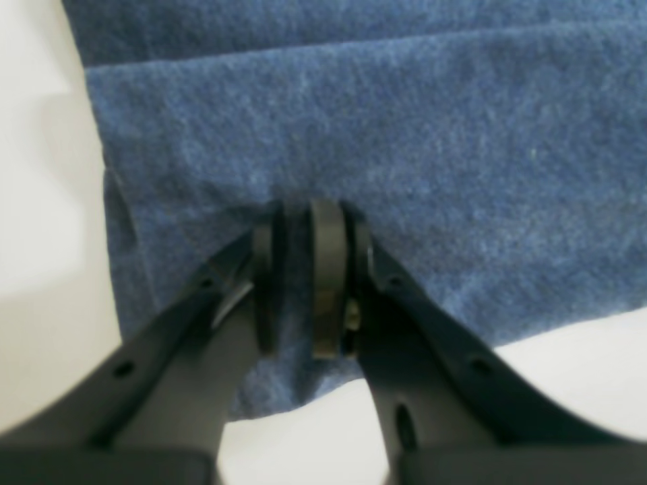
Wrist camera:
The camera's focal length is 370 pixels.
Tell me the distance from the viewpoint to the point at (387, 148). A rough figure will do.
115 mm or so.
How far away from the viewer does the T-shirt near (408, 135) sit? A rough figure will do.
Approximately 116 mm.
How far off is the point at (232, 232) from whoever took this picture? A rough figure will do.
I'd say 111 mm.
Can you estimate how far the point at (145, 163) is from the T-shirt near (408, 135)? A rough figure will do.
About 80 mm, straight-line.
